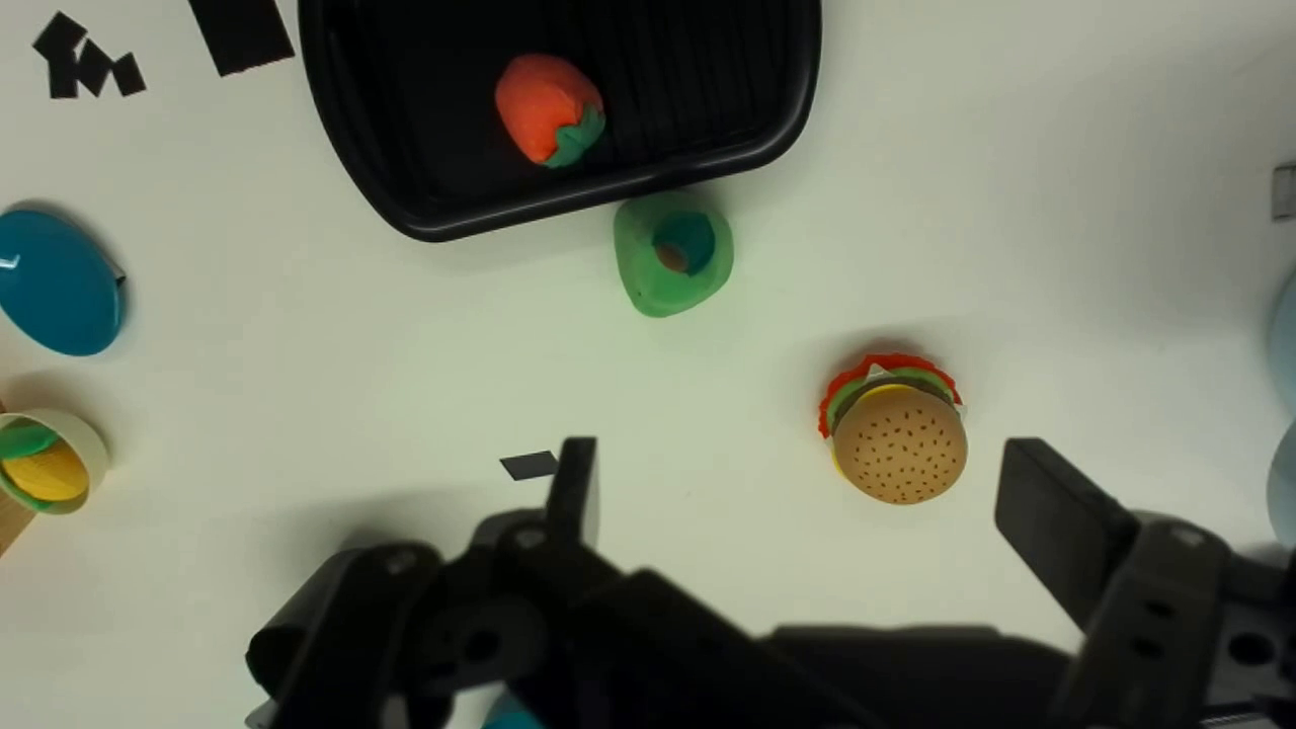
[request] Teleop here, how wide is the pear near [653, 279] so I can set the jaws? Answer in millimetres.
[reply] Close to 58 mm.
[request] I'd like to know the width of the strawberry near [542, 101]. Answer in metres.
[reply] Around 0.053 m across.
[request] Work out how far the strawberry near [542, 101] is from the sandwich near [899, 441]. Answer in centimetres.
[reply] Just about 23.9 cm.
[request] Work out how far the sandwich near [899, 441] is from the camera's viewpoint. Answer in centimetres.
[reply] The sandwich near [899, 441] sits about 36.9 cm away.
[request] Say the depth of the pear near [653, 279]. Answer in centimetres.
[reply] It's 35.1 cm away.
